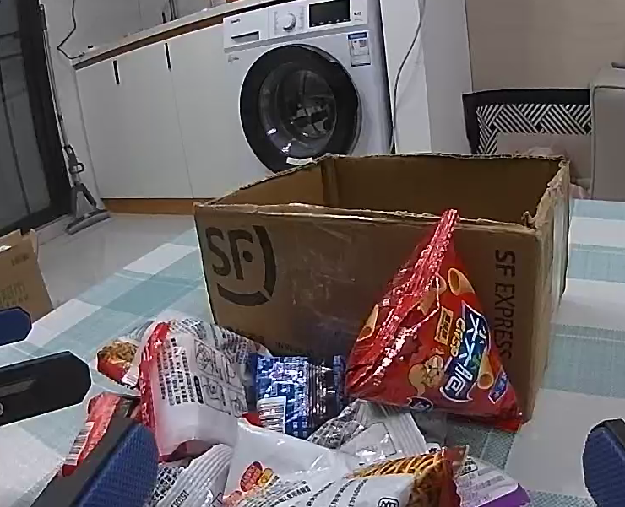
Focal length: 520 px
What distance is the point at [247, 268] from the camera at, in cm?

Roughly 33 centimetres.

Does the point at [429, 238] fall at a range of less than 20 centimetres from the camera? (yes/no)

no

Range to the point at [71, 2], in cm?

Roughly 285 centimetres.

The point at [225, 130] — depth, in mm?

2495 millimetres.

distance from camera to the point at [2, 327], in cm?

Its depth is about 26 centimetres.

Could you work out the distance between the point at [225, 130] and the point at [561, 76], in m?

About 1.63 metres.

